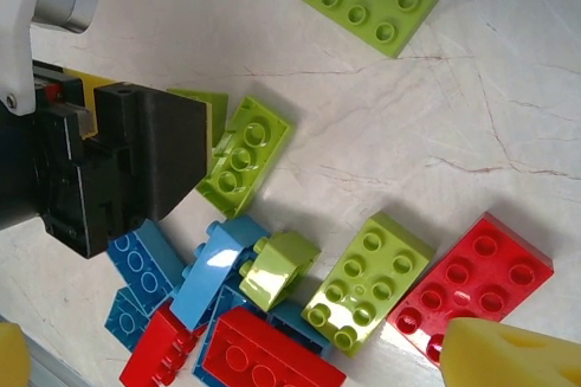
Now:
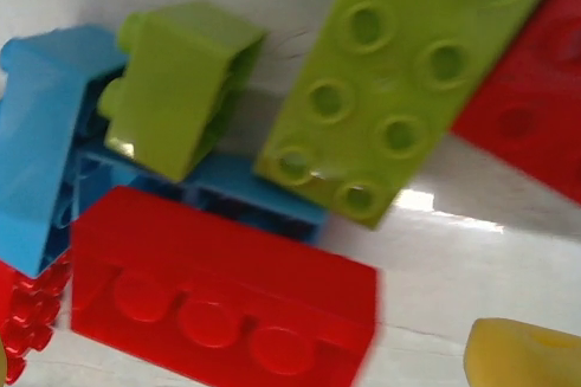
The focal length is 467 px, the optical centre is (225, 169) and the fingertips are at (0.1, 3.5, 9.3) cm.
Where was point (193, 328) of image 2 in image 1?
[257, 379]
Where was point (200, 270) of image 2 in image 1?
[266, 351]
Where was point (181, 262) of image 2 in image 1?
[259, 346]
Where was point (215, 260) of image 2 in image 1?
[273, 349]
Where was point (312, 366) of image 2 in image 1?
out of view
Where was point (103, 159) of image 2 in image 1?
[234, 291]
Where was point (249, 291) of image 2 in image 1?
[284, 366]
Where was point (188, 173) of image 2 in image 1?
[271, 308]
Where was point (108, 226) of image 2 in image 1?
[231, 322]
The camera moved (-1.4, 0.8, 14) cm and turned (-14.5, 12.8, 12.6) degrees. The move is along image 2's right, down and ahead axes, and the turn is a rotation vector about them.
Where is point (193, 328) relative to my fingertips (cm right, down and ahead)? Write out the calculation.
Match in image 1: (257, 379)
Lens distortion: small
Without the rotation = (257, 379) rotated by (14.5, -12.8, -12.6) degrees = (183, 250)
Parallax in y = 250 - 328 = -78 px
Pixels from centre = 250 - 169 = 81 px
Depth = (focal length * move down - pixels from centre * move ahead) / parallax = (467 * 0.8 - 81 * 14) / (-78) = (373.6 - 1134) / (-78) = -760.4 / (-78) = 9.7 cm
Right of the camera = (x - centre x) * depth / focal length = (193 - 225) * 9.7 / 467 = -0.7 cm
Down from the camera = (y - centre y) * depth / focal length = (328 - 169) * 9.7 / 467 = 3.3 cm
Offset = (right, down, depth) - fingertips = (-0.7, 3.3, 9.7) - (0.1, 3.5, 9.3) = (-0.8, -0.2, 0.4) cm
Between the fingers? yes
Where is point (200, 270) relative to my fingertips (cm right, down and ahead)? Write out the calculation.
Match in image 1: (266, 351)
Lens distortion: small
Without the rotation = (266, 351) rotated by (14.5, -12.8, -12.6) degrees = (186, 224)
Parallax in y = 224 - 270 = -46 px
Pixels from centre = 224 - 169 = 55 px
Depth = (focal length * move down - pixels from centre * move ahead) / parallax = (467 * 0.8 - 55 * 14) / (-46) = (373.6 - 770) / (-46) = -396.4 / (-46) = 8.6 cm
Right of the camera = (x - centre x) * depth / focal length = (200 - 225) * 8.6 / 467 = -0.5 cm
Down from the camera = (y - centre y) * depth / focal length = (270 - 169) * 8.6 / 467 = 1.9 cm
Offset = (right, down, depth) - fingertips = (-0.5, 1.9, 8.6) - (0.1, 3.5, 9.3) = (-0.6, -1.6, -0.7) cm
Between the fingers? maybe
